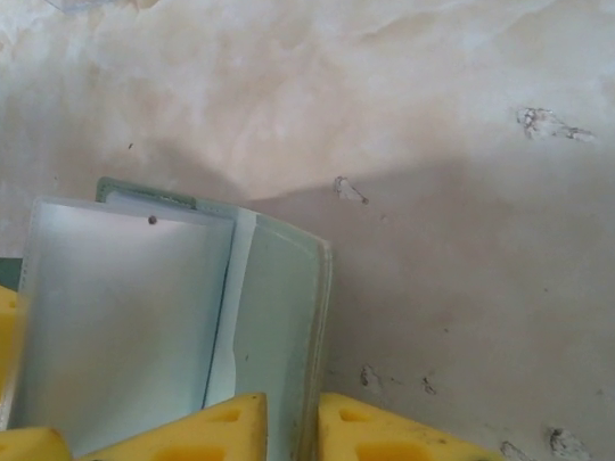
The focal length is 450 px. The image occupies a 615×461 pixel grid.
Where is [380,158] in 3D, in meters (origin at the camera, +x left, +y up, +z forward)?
(-0.020, 0.020, 0.127)

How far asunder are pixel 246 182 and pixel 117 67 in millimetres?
95

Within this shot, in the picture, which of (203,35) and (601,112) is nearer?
(601,112)

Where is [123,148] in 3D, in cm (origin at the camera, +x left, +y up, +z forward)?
(7.9, 3.5, 19.1)

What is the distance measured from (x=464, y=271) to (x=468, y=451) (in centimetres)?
5.4

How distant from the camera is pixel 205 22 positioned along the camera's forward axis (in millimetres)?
168

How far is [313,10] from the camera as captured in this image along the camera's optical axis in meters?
0.142

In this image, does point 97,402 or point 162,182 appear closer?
point 97,402

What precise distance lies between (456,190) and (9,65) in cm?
26.7

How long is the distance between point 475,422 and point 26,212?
0.237 metres

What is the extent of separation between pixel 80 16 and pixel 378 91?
0.170m

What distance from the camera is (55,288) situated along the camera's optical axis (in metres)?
0.109

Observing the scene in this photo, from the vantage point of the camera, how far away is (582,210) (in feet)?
0.329

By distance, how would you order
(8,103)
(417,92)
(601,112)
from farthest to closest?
(8,103) → (417,92) → (601,112)

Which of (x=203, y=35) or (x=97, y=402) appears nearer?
(x=97, y=402)

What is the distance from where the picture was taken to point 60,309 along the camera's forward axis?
11.0 centimetres

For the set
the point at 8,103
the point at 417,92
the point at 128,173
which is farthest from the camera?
the point at 8,103

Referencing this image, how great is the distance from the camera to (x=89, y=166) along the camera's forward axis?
0.669 feet

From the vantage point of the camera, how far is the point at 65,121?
0.713ft

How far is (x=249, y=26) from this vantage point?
0.511ft

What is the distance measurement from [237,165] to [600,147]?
104mm

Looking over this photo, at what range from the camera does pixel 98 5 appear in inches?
8.15

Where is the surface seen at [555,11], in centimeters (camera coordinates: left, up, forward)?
(-5.7, 5.0, 10.6)
